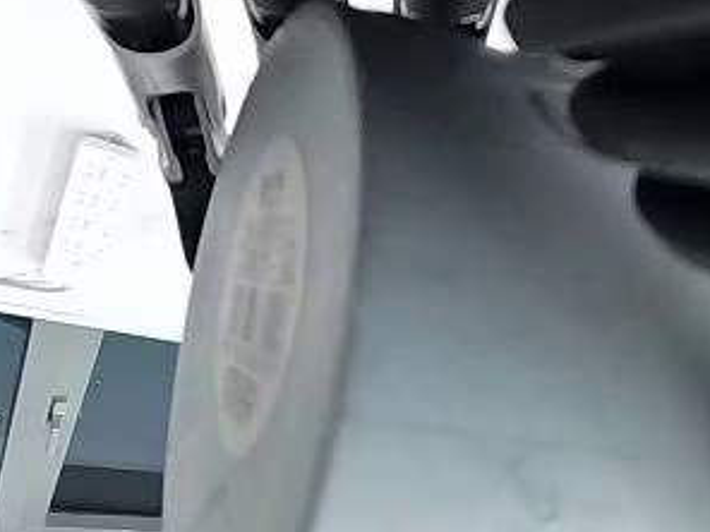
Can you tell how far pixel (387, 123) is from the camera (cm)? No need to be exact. 8 centimetres
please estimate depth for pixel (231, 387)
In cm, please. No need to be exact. 9 centimetres
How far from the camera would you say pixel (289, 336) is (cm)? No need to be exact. 8 centimetres
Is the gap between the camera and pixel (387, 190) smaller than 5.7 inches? yes
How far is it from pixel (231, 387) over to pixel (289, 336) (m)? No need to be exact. 0.02 metres
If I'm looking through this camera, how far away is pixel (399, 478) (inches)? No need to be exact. 3 inches
